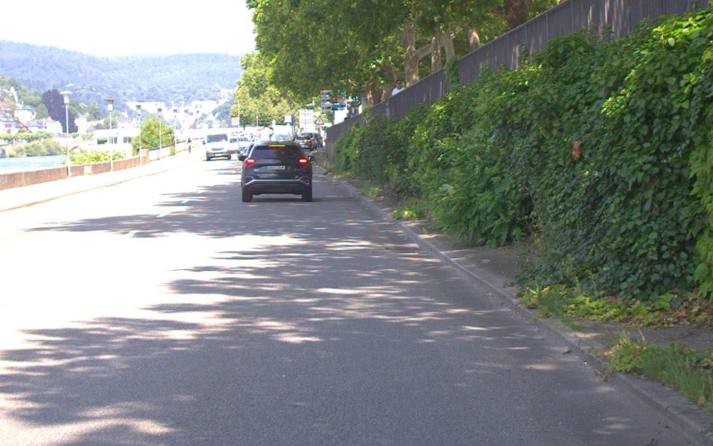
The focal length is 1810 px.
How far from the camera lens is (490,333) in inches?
493

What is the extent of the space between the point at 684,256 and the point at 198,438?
6.12 m

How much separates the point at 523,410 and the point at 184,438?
1.97 meters

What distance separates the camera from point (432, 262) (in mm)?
19509

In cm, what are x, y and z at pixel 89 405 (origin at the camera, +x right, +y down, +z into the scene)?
(-140, 95, 950)

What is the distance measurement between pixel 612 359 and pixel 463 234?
11.7 m

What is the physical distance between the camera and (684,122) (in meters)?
13.3

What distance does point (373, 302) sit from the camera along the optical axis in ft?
49.0

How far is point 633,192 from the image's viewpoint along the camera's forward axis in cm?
1410

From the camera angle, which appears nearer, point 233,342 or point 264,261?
point 233,342

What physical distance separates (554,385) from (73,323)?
14.3ft

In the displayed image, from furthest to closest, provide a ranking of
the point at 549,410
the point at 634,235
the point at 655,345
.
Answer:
the point at 634,235
the point at 655,345
the point at 549,410

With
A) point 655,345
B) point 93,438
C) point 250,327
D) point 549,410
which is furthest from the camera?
point 250,327

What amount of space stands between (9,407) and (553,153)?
9.44 m

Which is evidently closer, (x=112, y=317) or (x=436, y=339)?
(x=436, y=339)

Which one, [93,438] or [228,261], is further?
[228,261]

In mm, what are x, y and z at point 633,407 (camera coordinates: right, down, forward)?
(1445, 957, 9507)

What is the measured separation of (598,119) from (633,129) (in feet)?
4.44

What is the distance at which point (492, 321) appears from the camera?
43.8ft

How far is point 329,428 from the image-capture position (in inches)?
344

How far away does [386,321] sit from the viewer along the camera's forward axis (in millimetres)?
13416

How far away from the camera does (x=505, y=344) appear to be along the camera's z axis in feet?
38.9

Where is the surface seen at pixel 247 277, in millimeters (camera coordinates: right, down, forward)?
(-1043, 520, 17337)
